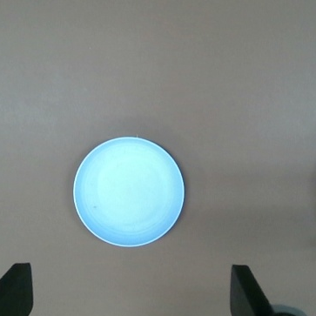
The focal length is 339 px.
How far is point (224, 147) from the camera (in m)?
0.631
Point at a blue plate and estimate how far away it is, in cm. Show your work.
Location: (130, 191)
Edges: (73, 191), (184, 191)
Apparent span = 184 - 73 = 111 px
Real span ≈ 20.2 cm
Distance = focal length · real span / apparent span = 339 · 20.2 / 111 = 61.7 cm
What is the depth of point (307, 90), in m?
0.626
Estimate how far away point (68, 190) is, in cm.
63.4
